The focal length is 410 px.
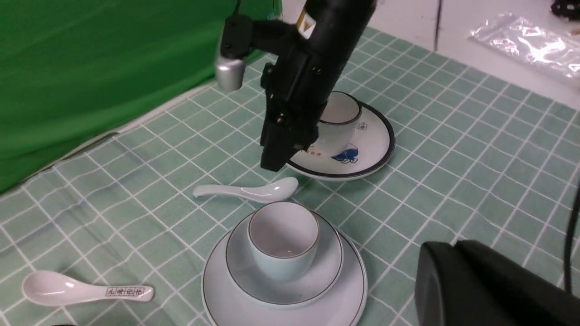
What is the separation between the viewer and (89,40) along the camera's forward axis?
1.860 feet

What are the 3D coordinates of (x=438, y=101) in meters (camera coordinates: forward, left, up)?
(0.728, -0.261, 0.119)

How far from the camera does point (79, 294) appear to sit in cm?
44.8

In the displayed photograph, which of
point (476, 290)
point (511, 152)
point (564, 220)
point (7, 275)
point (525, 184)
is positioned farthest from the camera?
point (511, 152)

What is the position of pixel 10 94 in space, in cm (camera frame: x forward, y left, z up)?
(51.8, 35.5, 9.3)

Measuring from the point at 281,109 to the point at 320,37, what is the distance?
7.7 cm

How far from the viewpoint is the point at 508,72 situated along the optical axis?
0.797m

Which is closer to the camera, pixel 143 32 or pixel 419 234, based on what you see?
pixel 419 234

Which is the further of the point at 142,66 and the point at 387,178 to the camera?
the point at 142,66

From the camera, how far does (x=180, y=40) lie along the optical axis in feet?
2.238

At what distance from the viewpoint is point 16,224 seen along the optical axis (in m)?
0.519

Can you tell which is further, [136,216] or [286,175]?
[286,175]

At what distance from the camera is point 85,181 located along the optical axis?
1.867 feet

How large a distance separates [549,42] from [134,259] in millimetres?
925

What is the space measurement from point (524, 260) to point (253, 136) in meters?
0.408

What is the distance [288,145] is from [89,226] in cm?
28.7

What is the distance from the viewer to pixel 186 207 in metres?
0.546

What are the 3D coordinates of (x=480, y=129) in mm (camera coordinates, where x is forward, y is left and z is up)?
(675, -311, 64)

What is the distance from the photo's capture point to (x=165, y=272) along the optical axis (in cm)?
47.5

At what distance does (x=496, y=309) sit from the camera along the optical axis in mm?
86

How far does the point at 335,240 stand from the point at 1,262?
1.295ft

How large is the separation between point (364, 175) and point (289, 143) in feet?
0.603

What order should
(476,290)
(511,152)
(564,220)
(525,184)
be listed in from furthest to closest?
(511,152), (525,184), (564,220), (476,290)
